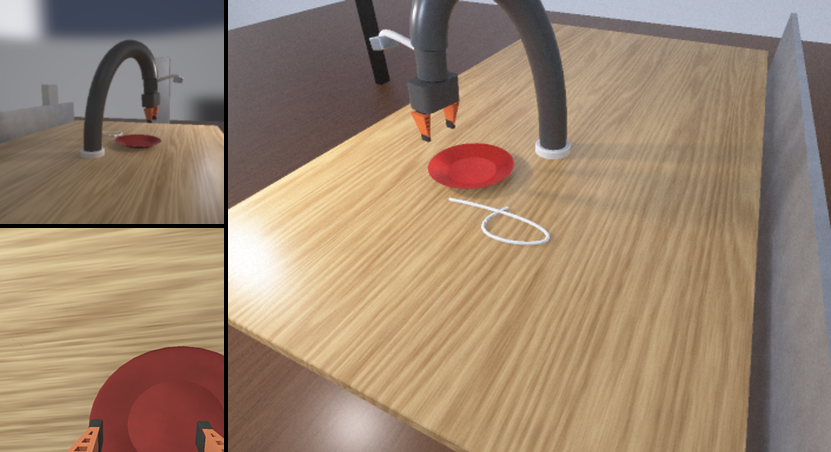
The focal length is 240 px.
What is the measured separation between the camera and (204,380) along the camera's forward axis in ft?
0.85

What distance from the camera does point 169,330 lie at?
0.849 feet

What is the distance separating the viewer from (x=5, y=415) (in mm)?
304

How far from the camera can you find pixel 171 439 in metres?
0.28

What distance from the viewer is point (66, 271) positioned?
0.850 ft

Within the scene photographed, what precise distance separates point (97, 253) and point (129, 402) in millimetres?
168

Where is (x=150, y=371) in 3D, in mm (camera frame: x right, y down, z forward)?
(42, 34, 258)

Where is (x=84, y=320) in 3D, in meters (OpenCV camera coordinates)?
(-0.030, -0.022, 0.268)

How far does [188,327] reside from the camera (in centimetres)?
25.5

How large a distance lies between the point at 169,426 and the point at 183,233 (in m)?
0.21

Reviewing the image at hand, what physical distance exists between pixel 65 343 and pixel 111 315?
0.201ft

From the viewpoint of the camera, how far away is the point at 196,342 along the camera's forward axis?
258mm

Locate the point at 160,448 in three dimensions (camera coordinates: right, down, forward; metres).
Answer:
(0.059, 0.129, 0.284)

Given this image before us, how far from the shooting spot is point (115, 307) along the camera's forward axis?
0.855 feet

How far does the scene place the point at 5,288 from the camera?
0.27 meters
